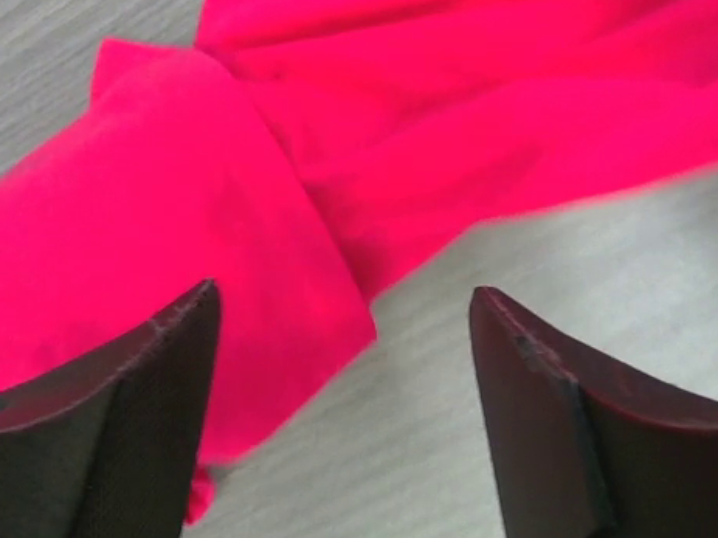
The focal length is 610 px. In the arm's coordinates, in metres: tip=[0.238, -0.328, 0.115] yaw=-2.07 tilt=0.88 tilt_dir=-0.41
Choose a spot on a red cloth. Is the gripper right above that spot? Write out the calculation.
Red cloth: pixel (458, 39)
Where the gripper would land: (375, 274)
Error right in the picture ≈ 0.031 m
Error up in the picture ≈ 0.087 m
Picture right, in the arm's axes = (cos(yaw), sin(yaw)) = (cos(-2.07), sin(-2.07)) = (-0.479, -0.878)
Picture up, in the arm's axes = (-sin(yaw), cos(yaw)) = (0.878, -0.479)
Move = error right × picture right + error up × picture up = 0.031 × (-0.479, -0.878) + 0.087 × (0.878, -0.479) = (0.062, -0.069) m
New position = tip + move = (0.238, -0.328) + (0.062, -0.069) = (0.300, -0.397) m
Distance to move = √(0.062² + (-0.069)²) = 0.093 m
Lined up (within 0.02 m)? 0.093 ≥ 0.02, so no
